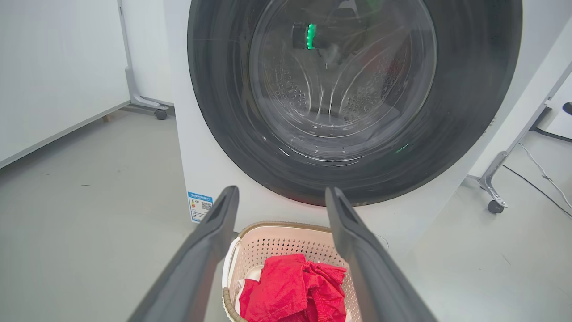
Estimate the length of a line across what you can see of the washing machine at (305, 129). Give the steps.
Actual size: about 52.1 cm
Edges: (178, 129), (485, 129)
Size in pixels = 485 - 178 = 307 px
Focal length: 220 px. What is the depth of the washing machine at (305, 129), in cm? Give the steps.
Distance = focal length * actual size / size in pixels = 220 * 52.1 / 307 = 37.3 cm
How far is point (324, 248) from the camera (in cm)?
50.6
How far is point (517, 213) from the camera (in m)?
0.89
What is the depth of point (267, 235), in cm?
49.3
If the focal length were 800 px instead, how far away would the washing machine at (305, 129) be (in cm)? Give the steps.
Distance = focal length * actual size / size in pixels = 800 * 52.1 / 307 = 135.8 cm
